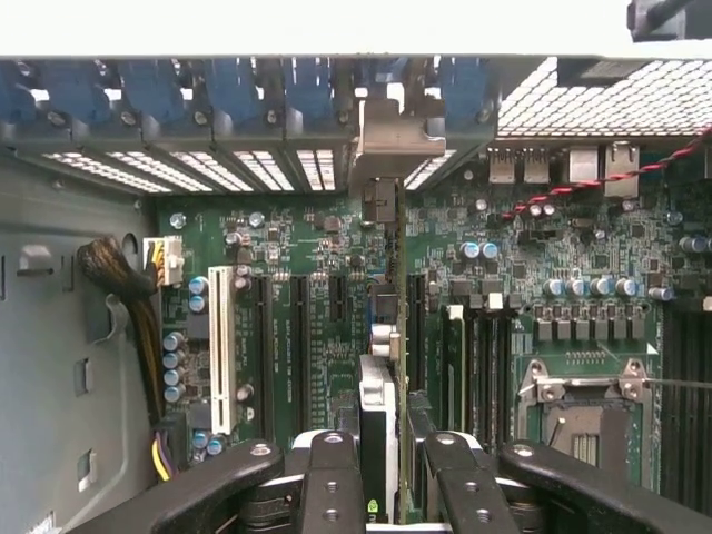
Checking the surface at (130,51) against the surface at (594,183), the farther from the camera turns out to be the surface at (594,183).
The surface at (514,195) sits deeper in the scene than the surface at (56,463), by 0.075 m.
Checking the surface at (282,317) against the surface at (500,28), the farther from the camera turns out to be the surface at (282,317).
